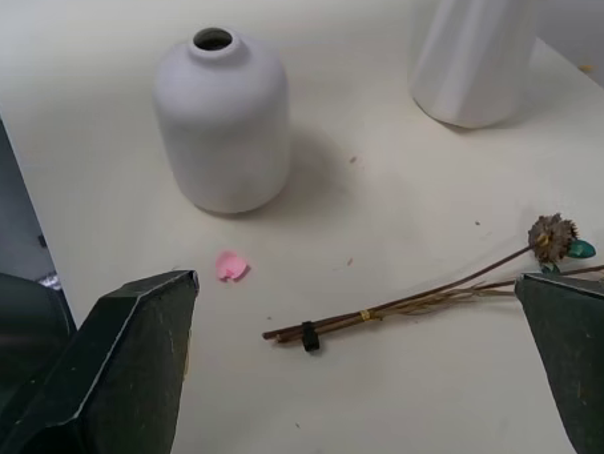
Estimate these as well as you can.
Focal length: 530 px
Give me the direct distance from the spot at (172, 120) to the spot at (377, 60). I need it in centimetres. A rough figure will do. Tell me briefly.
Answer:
Around 20cm.
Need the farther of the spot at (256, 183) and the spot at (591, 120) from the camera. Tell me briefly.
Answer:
The spot at (591, 120) is further.
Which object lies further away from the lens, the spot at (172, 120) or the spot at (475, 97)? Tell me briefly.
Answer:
That's the spot at (475, 97).
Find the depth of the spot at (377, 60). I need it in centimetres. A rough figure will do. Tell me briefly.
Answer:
The depth is 40cm.
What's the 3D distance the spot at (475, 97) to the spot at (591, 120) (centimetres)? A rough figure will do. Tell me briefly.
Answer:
Around 11cm, point to point.
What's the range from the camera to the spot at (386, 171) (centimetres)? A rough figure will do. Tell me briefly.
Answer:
34cm or so.
